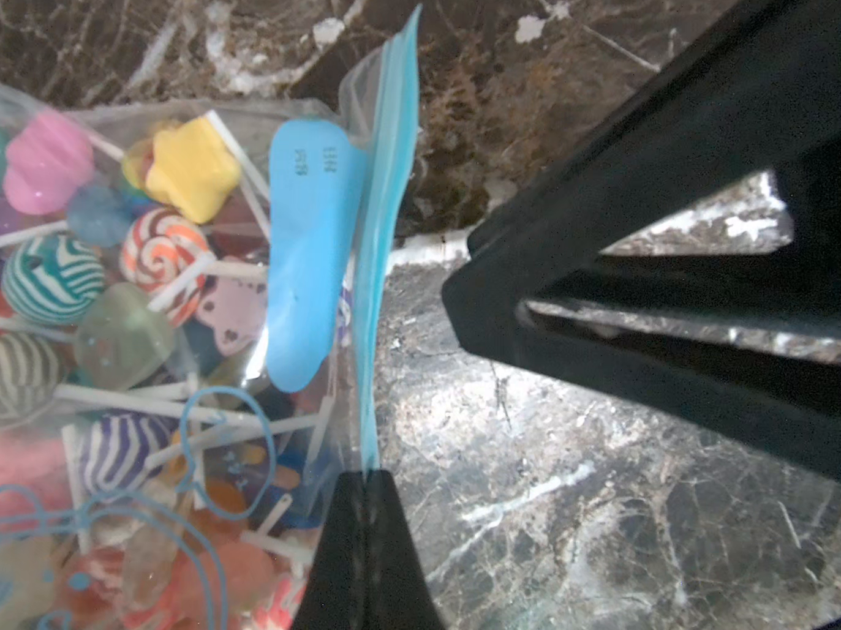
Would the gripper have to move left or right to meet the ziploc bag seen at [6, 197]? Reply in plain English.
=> Horizontally, the ziploc bag seen at [6, 197] is offset from the gripper to the left.
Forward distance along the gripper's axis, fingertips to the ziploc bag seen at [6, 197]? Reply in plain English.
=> The fingertips would come level with the ziploc bag seen at [6, 197] after a forward move of 1.1 inches.
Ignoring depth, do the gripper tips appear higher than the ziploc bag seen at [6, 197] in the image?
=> No.
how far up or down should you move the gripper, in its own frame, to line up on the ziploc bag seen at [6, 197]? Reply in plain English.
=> The up/down offset of the ziploc bag seen at [6, 197] from the tool axis, in the gripper's frame, is 2.3 inches up.
